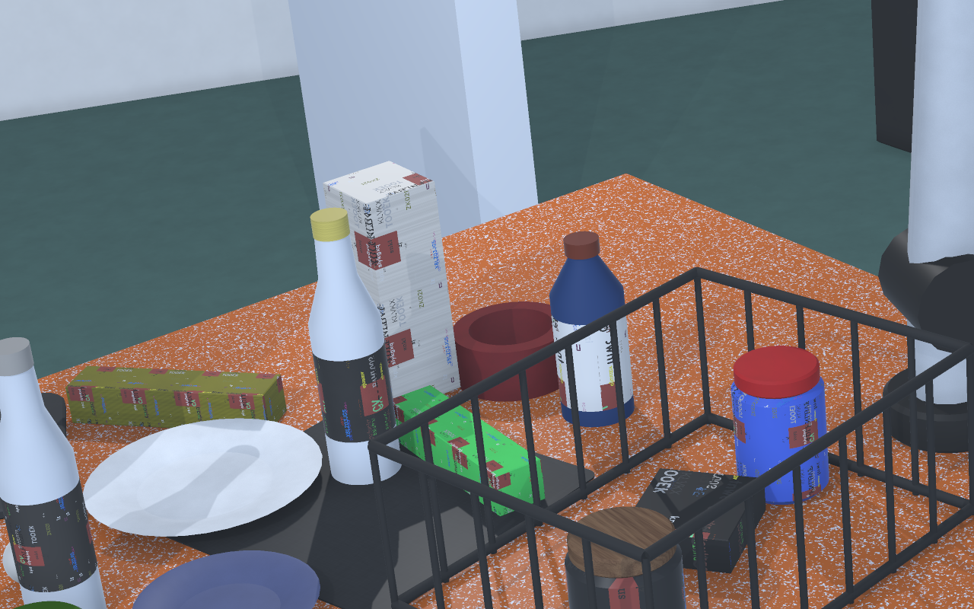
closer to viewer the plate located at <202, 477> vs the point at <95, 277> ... plate located at <202, 477>
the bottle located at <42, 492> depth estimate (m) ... 1.6
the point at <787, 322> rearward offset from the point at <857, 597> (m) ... 0.4
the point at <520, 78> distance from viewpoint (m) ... 3.5
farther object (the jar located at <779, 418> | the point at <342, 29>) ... point at <342, 29>
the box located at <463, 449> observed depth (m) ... 1.8
